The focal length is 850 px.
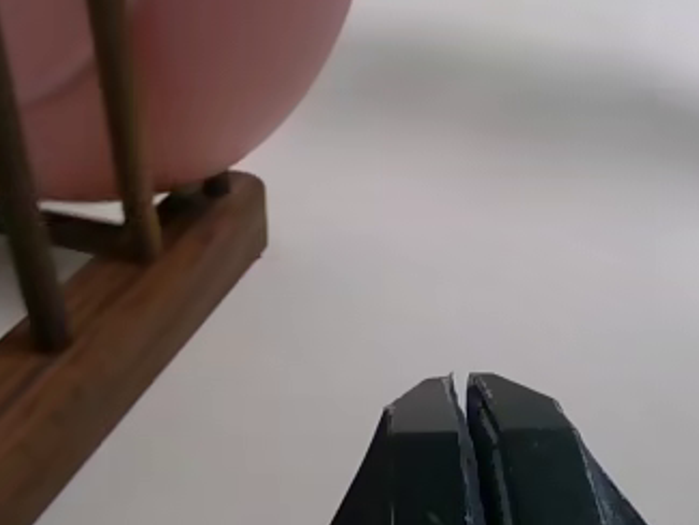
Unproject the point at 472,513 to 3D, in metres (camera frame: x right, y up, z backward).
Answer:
(0.010, -0.021, -0.069)

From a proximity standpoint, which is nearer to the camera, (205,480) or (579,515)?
(579,515)

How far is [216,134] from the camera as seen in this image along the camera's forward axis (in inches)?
8.10

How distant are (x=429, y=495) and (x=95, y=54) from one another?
0.140m

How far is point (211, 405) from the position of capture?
0.189 m

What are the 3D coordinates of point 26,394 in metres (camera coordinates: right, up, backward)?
(-0.061, -0.025, -0.163)

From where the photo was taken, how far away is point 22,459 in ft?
0.505

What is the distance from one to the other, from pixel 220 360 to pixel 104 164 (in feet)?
0.177

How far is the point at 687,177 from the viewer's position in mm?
293

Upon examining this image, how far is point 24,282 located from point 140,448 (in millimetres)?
41

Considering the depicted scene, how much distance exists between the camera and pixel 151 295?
19.5 cm

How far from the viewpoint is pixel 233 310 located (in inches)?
8.67

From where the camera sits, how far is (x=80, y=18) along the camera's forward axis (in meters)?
0.187

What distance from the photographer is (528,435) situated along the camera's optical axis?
0.077 meters

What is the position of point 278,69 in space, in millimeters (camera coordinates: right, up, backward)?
(-16, 43, -197)

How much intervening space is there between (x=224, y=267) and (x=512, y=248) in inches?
3.31

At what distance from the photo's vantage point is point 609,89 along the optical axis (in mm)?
364

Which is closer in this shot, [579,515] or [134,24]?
[579,515]

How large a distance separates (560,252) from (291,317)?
0.084 meters

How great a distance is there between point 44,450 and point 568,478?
11.8 cm
